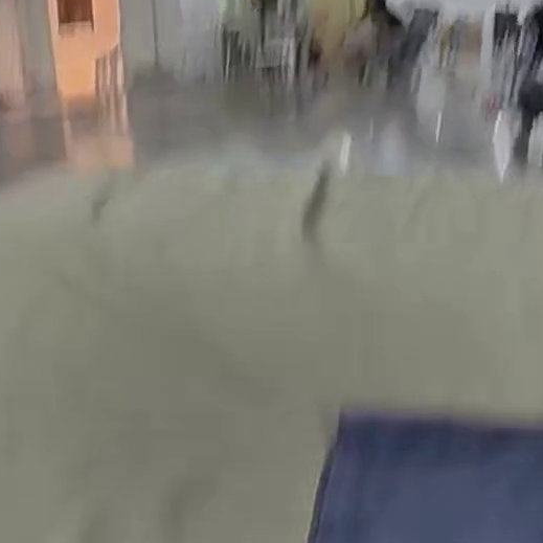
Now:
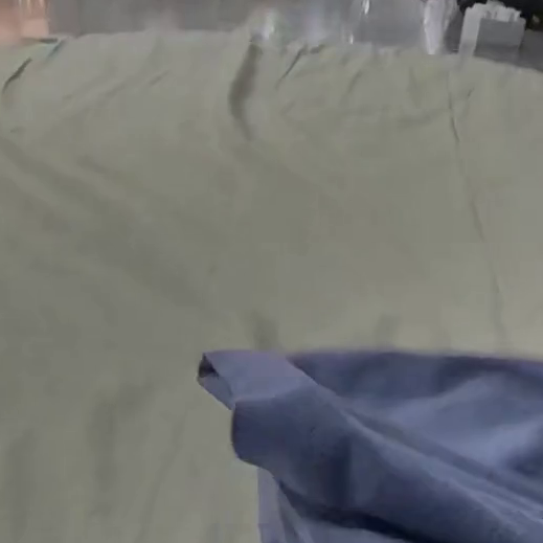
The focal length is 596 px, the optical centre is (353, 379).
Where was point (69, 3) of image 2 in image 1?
[152, 128]
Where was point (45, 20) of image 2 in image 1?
[130, 142]
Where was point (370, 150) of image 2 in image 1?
[434, 262]
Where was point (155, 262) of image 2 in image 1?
[231, 363]
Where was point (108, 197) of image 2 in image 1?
[189, 305]
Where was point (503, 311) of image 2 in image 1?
out of view
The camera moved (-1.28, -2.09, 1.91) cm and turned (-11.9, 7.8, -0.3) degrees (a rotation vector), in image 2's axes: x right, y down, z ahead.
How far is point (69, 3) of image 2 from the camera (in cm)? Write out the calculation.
Same point in image 1: (152, 128)
Lens distortion: too large to triangulate
Estimated depth ~ 337.3 cm
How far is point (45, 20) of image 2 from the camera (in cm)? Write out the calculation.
Same point in image 1: (130, 142)
Lens distortion: too large to triangulate
Estimated depth ~ 303.8 cm
